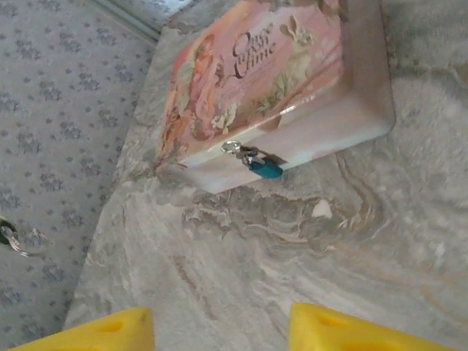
How far to the side of the end effector does the pink box at pixel (282, 69) lie? Report lengths in centimeters. Format: JSON Use signs: + is left.
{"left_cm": -5.4}
